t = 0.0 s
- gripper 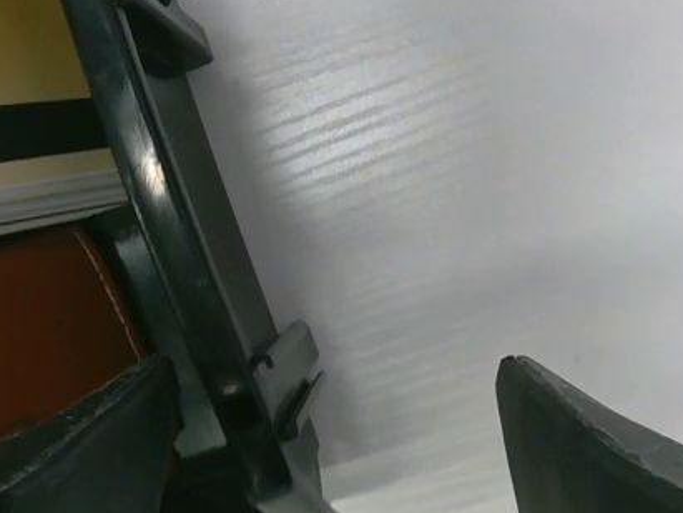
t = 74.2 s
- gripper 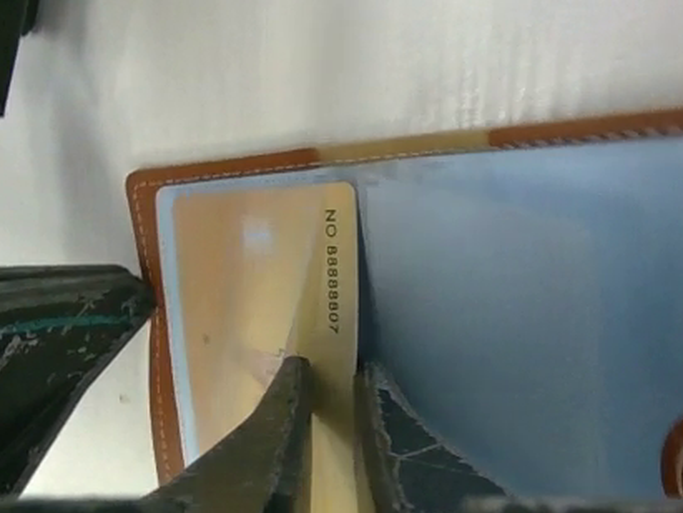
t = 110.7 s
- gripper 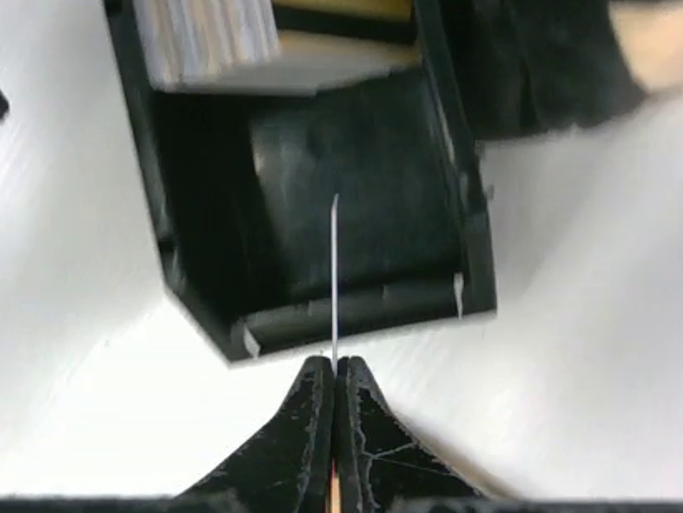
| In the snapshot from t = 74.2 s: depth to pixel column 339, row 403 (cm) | 14.9 |
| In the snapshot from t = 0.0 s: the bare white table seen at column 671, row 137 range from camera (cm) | 19.9 |
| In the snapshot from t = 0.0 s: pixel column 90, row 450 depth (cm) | 9.5 |
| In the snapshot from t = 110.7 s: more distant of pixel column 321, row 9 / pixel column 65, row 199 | pixel column 65, row 199 |
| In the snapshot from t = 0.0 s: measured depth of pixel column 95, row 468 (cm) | 9.6 |
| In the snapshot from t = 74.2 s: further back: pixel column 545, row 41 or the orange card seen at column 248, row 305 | orange card seen at column 248, row 305 |
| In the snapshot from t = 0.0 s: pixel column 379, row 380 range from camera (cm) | 21.0 |
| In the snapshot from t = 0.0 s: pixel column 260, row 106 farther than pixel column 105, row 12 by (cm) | 7.8 |
